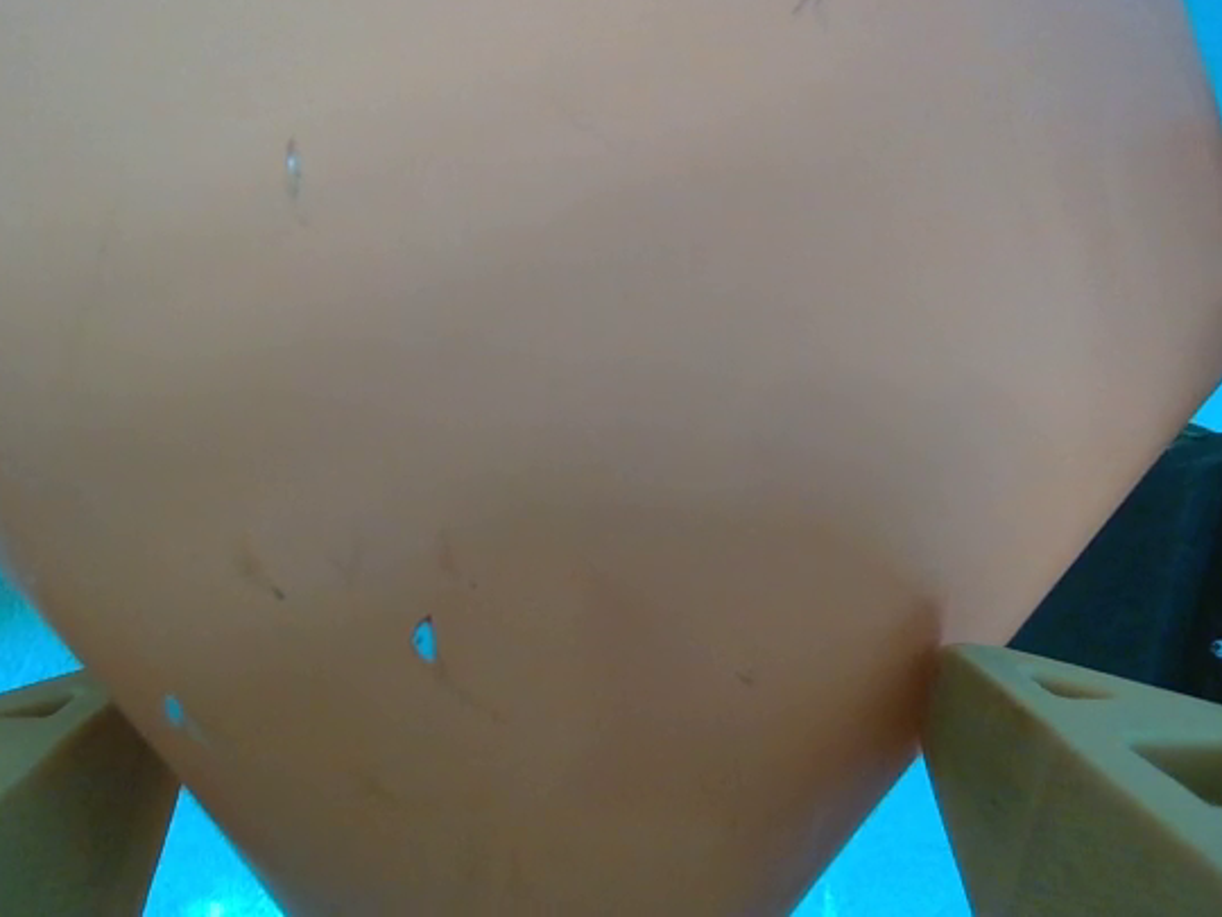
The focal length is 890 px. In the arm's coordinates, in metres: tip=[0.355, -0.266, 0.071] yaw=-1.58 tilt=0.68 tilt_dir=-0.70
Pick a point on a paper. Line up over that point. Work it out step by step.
Paper: pixel (501, 284)
Going straight down, the gripper lands at: (543, 689)
Gap right in the picture ≈ -0.011 m
Gap up in the picture ≈ 0.041 m
Picture right, in the arm's axes = (cos(yaw), sin(yaw)) = (cos(-1.58), sin(-1.58)) = (-0.009, -1.000)
Picture up, in the arm's axes = (-sin(yaw), cos(yaw)) = (1.000, -0.009)
Move = gap right * picture right + gap up * picture up = -0.011 * (-0.009, -1.000) + 0.041 * (1.000, -0.009) = (0.041, 0.011) m
New position = tip + move = (0.355, -0.266) + (0.041, 0.011) = (0.396, -0.255) m
Distance to move = sqrt(0.041^2 + 0.011^2) = 0.042 m
Lined up to begin with (within 0.02 m)? 0.042 >= 0.02, so no
